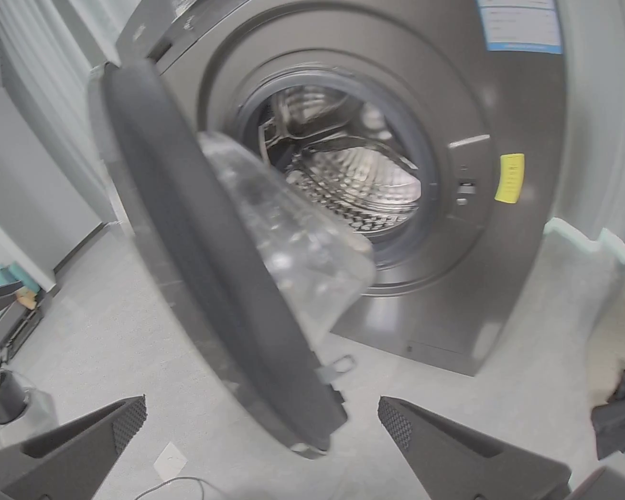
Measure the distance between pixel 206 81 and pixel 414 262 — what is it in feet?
1.274

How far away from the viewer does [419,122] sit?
0.238 meters

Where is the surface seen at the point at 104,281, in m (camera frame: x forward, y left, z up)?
(1.392, 1.485, -0.201)

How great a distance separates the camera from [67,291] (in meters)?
1.456

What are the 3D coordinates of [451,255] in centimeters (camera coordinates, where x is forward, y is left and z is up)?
(31.7, -18.3, -0.5)

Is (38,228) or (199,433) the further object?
(38,228)

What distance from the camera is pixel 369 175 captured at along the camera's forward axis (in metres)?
0.609

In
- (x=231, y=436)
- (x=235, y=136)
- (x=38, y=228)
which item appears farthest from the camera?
(x=38, y=228)

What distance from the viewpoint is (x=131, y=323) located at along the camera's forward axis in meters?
0.964

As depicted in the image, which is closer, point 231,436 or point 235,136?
point 235,136

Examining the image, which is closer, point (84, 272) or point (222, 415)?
point (222, 415)

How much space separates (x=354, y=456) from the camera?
1.419 feet

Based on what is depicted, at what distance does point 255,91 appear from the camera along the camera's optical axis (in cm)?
28.7

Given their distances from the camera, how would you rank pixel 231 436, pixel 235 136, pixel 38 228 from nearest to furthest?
pixel 235 136 < pixel 231 436 < pixel 38 228

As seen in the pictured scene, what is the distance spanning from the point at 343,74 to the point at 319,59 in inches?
1.21

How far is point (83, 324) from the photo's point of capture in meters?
1.058

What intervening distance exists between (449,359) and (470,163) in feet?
1.302

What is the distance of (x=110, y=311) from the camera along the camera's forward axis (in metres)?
1.095

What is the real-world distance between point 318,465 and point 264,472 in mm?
127

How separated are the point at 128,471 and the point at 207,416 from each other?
1.107ft

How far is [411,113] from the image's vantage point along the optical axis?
23.5cm

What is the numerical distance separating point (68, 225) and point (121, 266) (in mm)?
1157

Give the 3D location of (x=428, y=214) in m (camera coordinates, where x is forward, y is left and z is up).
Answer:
(0.298, -0.140, 0.043)
